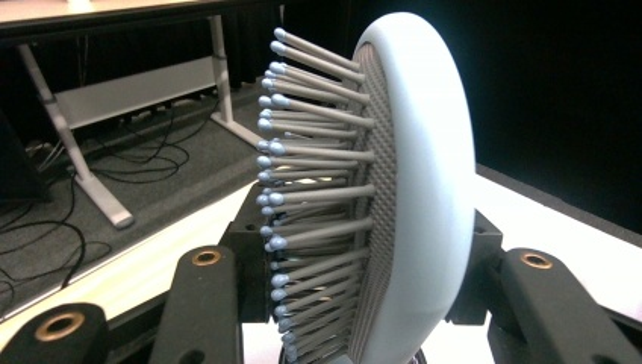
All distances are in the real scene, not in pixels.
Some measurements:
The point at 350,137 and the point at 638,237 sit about 148 cm from each other.
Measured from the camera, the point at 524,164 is 124 cm away.
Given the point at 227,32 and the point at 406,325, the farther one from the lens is the point at 227,32.
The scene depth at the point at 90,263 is 111 cm.
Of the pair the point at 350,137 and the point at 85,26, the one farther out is the point at 85,26.
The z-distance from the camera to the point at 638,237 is 109 cm.
